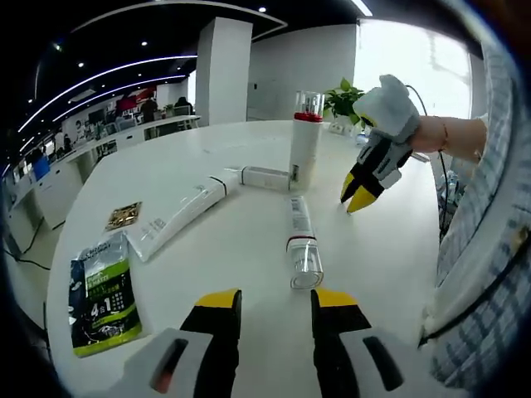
From the camera's view, does putting your hand on the right side of the long white tube seen at (x=178, y=214) and pushing move the long white tube seen at (x=178, y=214) toward the potted plant seen at (x=342, y=99)?
no
Starting at the potted plant seen at (x=342, y=99) in the picture, which direction, right or left, leads horizontally to the small gold packet seen at (x=123, y=215)?
left
Counting items across the picture from one side, which side, left or right, should you count from for the small gold packet seen at (x=123, y=215) to be counted before the white bottle seen at (x=304, y=145)?
left
Suppose the lens is sharp at the distance of the potted plant seen at (x=342, y=99). Is the small tube seen at (x=265, y=177) blurry from being in front of the focus or behind the focus?
in front of the focus
Held up as a printed transparency and seen from its printed side, which side of the long white tube seen at (x=178, y=214) would the white bottle seen at (x=304, y=145) be on, right or left?
right
